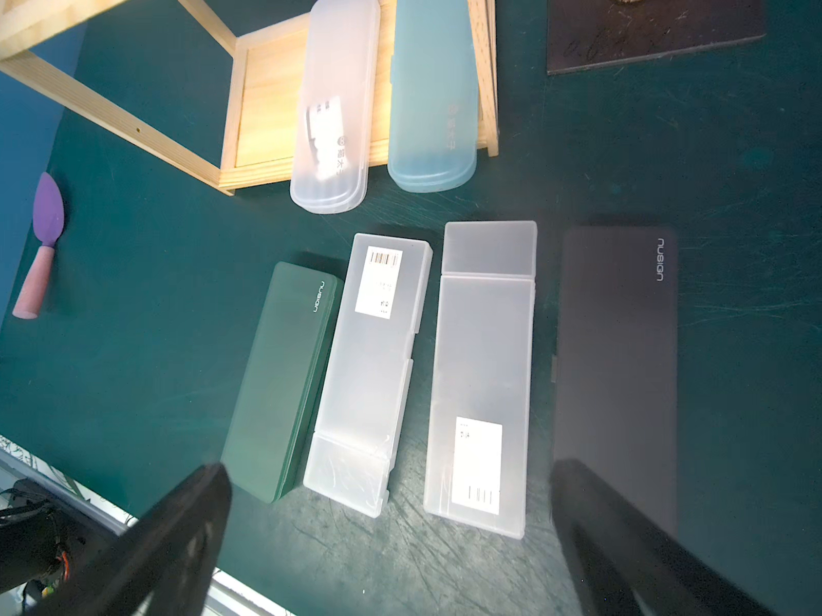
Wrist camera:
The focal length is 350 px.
Operator: In this image, is the dark green case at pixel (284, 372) less than 10 centimetres from the tips of the fingers?
1) No 2) Yes
Robot: 1) No
